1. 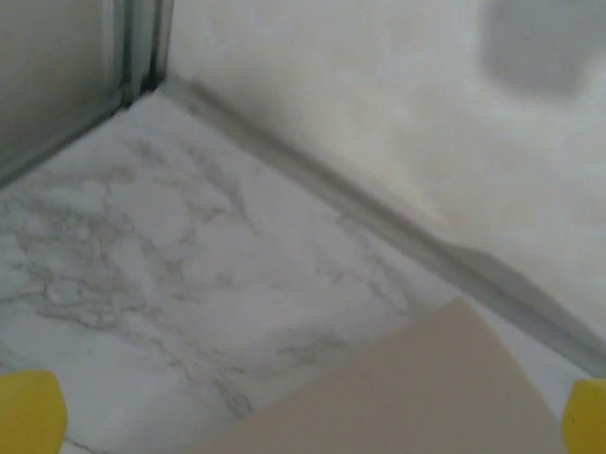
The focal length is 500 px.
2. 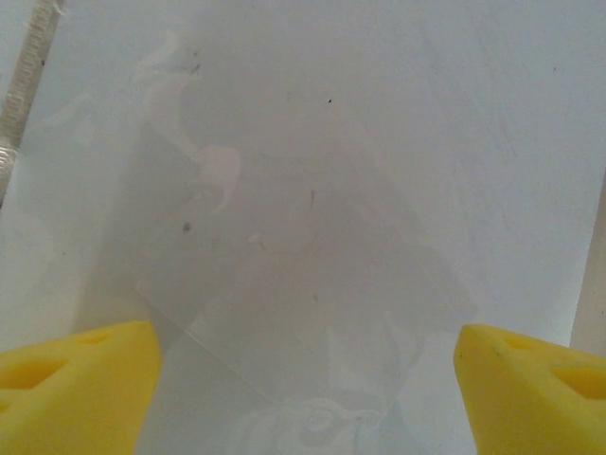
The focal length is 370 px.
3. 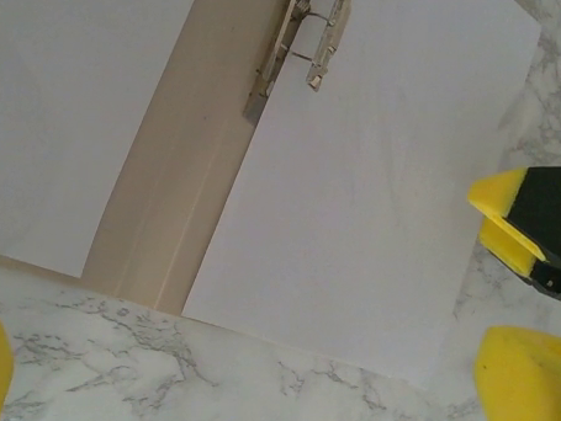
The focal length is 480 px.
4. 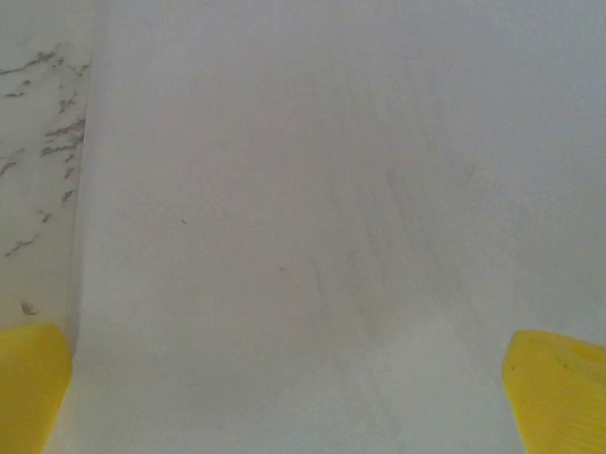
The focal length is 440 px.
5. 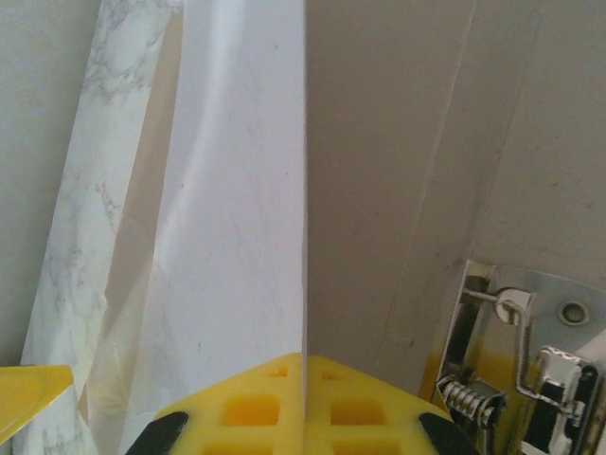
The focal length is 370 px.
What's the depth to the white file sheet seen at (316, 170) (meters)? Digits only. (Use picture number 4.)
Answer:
0.107
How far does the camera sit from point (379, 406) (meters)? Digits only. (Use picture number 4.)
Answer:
0.122
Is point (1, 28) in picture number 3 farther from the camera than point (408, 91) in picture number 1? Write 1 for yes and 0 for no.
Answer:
0
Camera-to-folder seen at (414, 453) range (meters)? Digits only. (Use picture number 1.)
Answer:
0.265
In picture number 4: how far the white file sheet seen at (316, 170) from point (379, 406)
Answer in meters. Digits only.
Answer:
0.066
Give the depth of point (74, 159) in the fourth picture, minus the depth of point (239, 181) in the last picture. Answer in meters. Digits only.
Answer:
-0.085
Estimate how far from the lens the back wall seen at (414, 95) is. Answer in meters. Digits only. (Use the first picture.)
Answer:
0.323
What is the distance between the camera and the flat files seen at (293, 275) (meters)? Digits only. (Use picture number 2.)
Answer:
0.106
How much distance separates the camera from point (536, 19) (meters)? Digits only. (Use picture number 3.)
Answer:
0.412
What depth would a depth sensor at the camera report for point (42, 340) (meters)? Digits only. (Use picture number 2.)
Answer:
0.081
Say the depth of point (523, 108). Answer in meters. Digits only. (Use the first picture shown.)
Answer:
0.291
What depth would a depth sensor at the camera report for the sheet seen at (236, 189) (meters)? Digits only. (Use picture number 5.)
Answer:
0.173
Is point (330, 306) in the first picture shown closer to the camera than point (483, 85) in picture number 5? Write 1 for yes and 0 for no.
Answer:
0
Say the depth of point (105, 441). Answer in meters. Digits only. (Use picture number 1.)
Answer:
0.237
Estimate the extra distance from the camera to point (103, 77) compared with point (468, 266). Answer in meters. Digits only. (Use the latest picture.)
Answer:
0.275
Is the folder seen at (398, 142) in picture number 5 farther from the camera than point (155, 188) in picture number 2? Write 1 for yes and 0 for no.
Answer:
1
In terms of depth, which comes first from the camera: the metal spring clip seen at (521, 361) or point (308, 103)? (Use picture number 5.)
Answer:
metal spring clip seen at (521, 361)
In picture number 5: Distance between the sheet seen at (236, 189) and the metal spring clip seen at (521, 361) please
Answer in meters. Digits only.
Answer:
0.130
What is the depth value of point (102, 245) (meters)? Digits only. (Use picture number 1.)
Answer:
0.300
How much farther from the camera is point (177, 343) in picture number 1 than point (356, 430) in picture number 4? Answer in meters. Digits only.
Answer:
0.157
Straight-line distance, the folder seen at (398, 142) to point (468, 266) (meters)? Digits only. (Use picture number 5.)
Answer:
0.045
